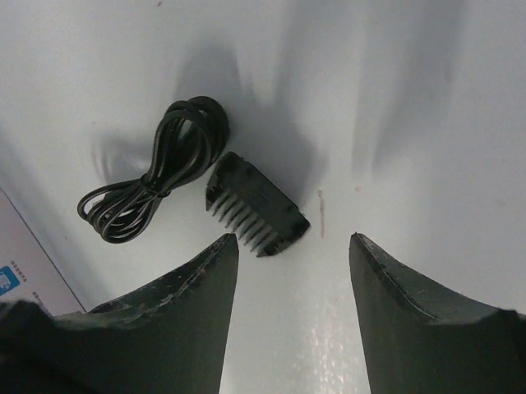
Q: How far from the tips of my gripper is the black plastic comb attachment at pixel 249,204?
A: about 34 mm
